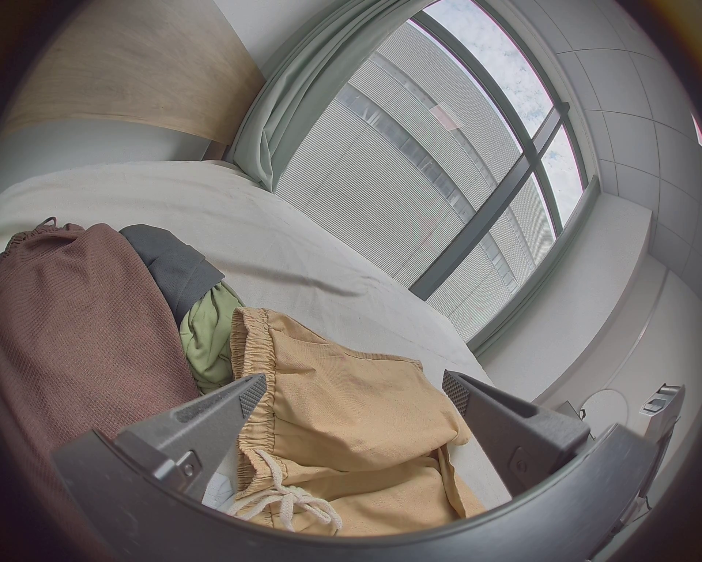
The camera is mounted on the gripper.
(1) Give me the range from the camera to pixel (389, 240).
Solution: I'd say 127.9 centimeters.
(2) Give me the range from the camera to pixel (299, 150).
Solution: I'd say 92.3 centimeters.
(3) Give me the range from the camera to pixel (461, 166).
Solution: I'd say 107.5 centimeters.
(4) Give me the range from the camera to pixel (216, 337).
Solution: I'd say 16.3 centimeters.
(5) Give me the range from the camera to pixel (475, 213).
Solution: I'd say 126.5 centimeters.
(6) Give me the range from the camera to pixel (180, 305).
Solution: I'd say 14.9 centimeters.
